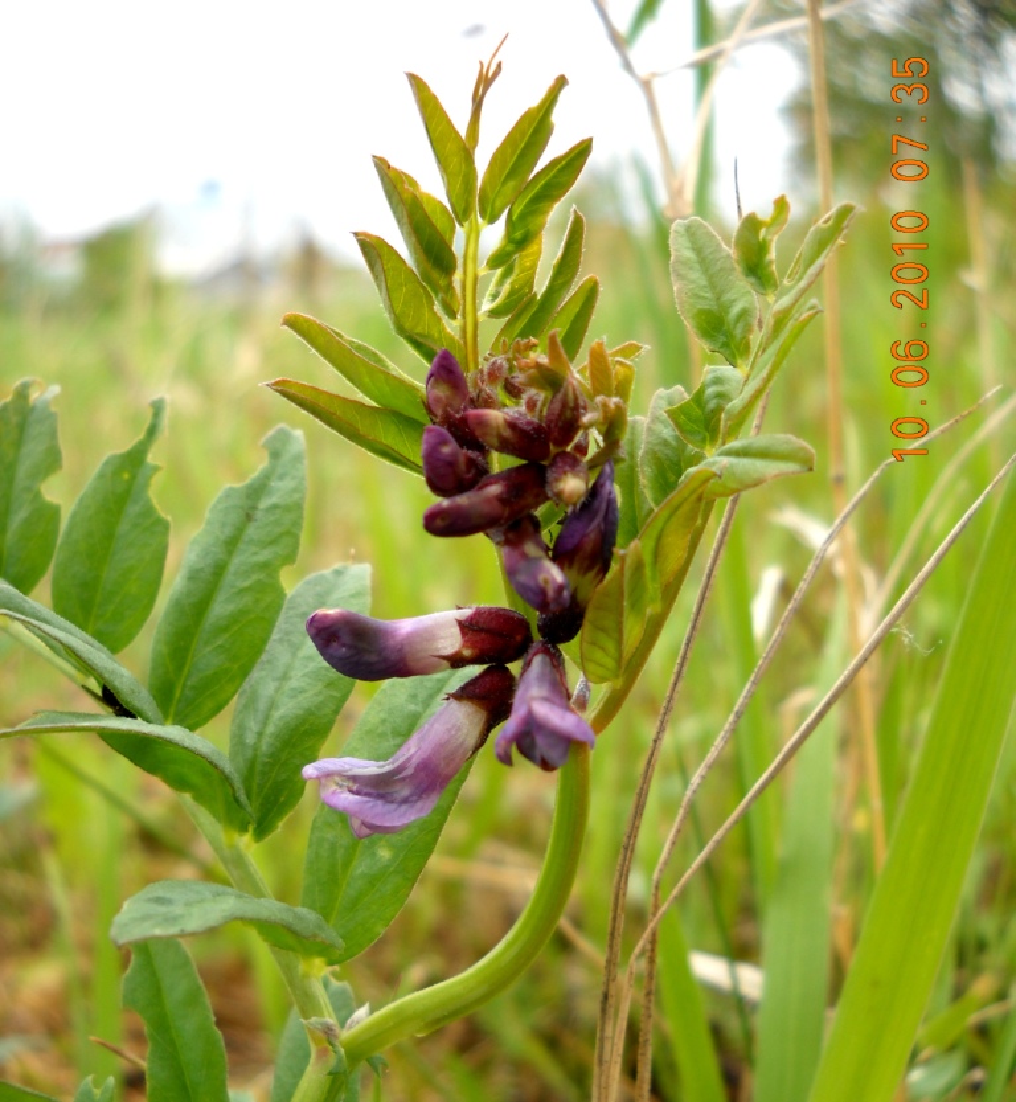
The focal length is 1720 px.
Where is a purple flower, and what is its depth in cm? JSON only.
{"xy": [418, 640], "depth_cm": 11.5}
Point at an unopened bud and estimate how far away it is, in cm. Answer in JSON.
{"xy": [488, 503], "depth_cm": 10.8}
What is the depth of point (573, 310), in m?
0.127
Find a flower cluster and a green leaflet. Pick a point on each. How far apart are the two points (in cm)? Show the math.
Flower cluster: at (533, 569), depth: about 10.8 cm
Green leaflet: at (229, 588), depth: about 13.5 cm
Offset across the image: about 2.4 cm
Depth offset = 13.5 - 10.8 = 2.7 cm
Total distance = sqrt(offset across the image^2 + depth offset^2) = sqrt(2.4^2 + 2.7^2) = 3.6 cm
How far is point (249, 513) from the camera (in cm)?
13.8
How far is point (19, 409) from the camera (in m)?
0.141
